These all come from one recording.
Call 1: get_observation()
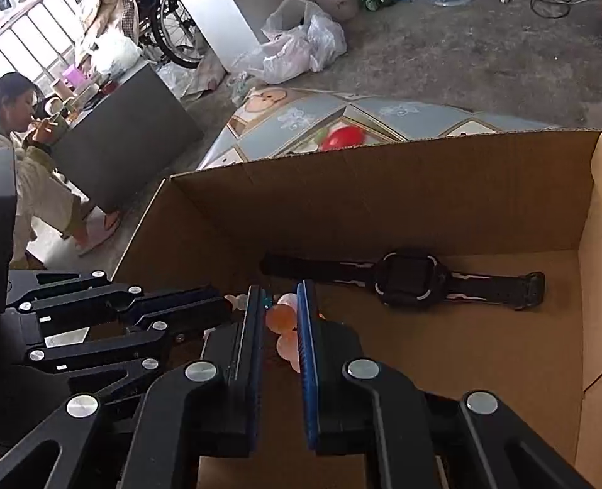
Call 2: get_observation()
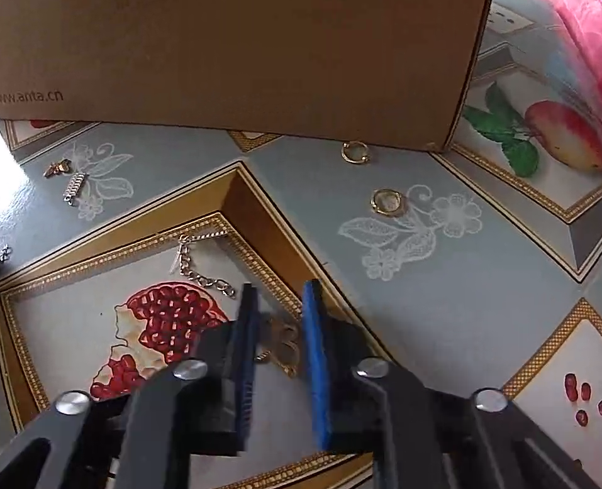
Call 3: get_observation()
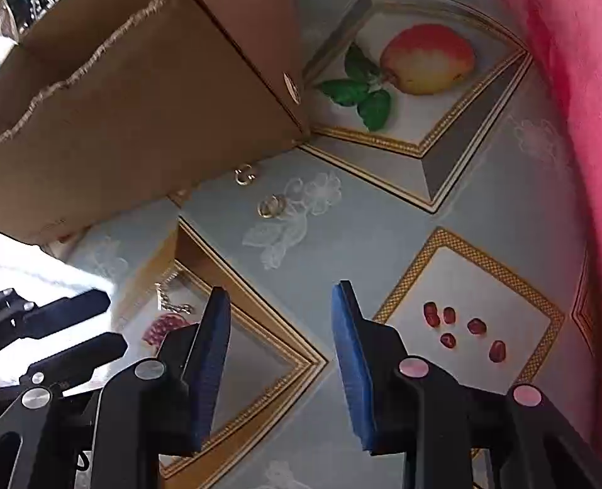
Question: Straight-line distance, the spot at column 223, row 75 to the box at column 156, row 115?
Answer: 42 millimetres

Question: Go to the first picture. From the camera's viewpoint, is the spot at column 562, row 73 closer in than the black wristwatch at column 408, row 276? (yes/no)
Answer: no

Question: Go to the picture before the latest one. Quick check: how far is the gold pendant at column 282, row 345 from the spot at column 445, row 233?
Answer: 73 millimetres

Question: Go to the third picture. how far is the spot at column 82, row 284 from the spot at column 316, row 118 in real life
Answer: 203 millimetres

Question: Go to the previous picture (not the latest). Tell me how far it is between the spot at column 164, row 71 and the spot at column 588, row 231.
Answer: 204 millimetres

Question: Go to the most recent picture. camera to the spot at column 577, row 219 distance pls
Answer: 135 millimetres

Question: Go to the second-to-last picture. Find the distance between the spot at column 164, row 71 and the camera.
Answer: 155 millimetres

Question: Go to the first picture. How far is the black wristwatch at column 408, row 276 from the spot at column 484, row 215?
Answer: 68 millimetres

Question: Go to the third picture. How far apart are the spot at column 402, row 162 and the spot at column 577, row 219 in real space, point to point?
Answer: 86 millimetres

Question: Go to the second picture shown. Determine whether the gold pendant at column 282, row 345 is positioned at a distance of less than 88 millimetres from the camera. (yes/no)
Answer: no

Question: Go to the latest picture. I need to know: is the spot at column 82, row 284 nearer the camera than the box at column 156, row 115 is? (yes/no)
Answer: no

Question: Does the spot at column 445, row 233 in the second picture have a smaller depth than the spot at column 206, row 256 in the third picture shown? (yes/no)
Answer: yes

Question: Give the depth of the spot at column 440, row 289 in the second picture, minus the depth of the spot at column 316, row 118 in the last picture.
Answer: -83 millimetres

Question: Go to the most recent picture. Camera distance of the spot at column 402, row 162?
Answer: 177 millimetres

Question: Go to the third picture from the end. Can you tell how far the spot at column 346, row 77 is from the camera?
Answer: 1384 millimetres

